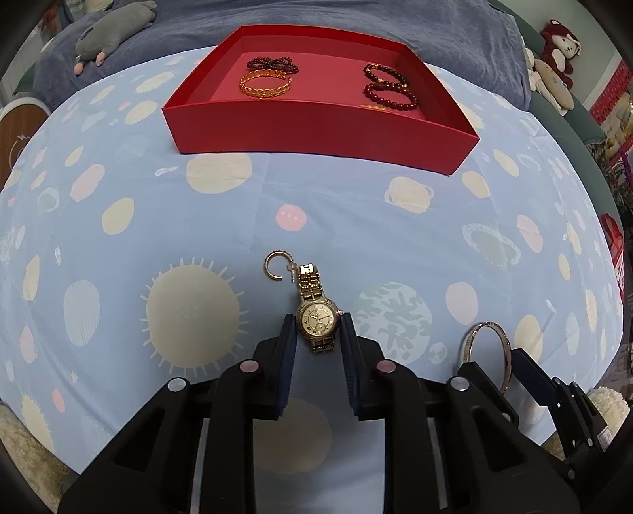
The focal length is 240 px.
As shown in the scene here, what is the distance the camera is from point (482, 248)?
163mm

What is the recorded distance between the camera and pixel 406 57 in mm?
240

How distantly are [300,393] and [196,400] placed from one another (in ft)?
0.211

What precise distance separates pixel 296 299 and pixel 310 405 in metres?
0.060

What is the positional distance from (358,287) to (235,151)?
136 millimetres

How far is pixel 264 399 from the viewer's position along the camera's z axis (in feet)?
0.216

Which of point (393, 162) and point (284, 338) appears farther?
point (393, 162)

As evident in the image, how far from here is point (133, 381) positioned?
0.330 feet

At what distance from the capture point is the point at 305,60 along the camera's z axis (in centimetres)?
25.3

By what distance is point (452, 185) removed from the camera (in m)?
0.185

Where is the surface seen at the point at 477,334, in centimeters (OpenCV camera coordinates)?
(11.2, 5.4, 13.6)

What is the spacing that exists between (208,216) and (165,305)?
0.207ft

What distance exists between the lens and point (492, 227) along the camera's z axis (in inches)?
6.86

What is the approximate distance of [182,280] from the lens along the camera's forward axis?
0.425 feet

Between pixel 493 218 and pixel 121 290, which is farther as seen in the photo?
pixel 493 218

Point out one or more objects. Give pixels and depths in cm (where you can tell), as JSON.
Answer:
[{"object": "shallow red cardboard tray", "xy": [316, 131], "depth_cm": 15.4}, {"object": "small gold open-hoop earring", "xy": [276, 265]}, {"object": "blue planet-print sheet", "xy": [118, 245], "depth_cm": 13.1}]

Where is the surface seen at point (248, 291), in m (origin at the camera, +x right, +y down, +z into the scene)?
(-0.039, 0.020, 0.132)

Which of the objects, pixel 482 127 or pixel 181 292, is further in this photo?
pixel 482 127
